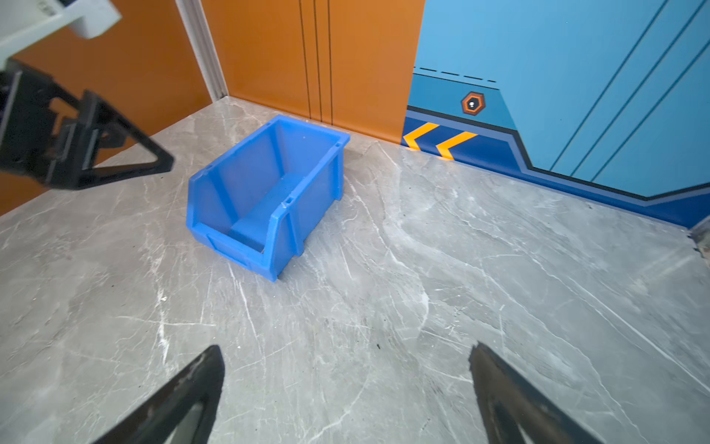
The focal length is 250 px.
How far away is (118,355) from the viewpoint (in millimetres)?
302

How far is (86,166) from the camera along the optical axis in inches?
7.28

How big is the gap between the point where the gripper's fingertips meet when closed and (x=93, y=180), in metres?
0.229

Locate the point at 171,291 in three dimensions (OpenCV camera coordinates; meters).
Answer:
(-0.251, 0.103, 0.355)

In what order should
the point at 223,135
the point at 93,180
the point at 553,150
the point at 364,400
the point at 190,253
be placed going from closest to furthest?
the point at 93,180 → the point at 364,400 → the point at 190,253 → the point at 553,150 → the point at 223,135

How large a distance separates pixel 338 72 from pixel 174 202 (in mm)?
447

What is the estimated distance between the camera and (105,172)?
19.8cm

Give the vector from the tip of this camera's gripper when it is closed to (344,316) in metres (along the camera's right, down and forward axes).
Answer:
(-0.002, 0.077, 0.238)

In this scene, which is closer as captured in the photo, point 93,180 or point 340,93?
point 93,180

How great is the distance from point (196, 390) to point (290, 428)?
0.780ft

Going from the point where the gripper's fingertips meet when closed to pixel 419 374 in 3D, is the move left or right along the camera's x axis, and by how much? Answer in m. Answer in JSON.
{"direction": "right", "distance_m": 0.085}

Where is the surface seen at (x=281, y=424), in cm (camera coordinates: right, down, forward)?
(-6.8, 20.5, 25.9)

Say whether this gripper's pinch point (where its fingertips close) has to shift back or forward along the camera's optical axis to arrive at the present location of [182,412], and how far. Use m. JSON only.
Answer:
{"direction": "back", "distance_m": 0.022}

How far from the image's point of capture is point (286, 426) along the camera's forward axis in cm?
25.8

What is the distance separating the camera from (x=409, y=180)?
517 mm

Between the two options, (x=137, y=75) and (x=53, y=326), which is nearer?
(x=53, y=326)

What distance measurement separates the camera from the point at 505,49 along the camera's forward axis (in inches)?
16.98

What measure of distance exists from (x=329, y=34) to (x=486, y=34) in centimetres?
31.8

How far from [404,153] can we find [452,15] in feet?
0.810

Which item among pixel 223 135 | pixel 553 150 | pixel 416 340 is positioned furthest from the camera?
pixel 223 135

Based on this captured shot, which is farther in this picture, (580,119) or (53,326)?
(580,119)

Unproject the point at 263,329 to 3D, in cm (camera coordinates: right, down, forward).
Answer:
(-10.9, 13.8, 32.2)

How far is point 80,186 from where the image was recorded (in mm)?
184

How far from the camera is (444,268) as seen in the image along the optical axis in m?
0.381

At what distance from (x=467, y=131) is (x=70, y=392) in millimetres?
723

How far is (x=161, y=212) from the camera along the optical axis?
455 mm

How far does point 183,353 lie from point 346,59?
594mm
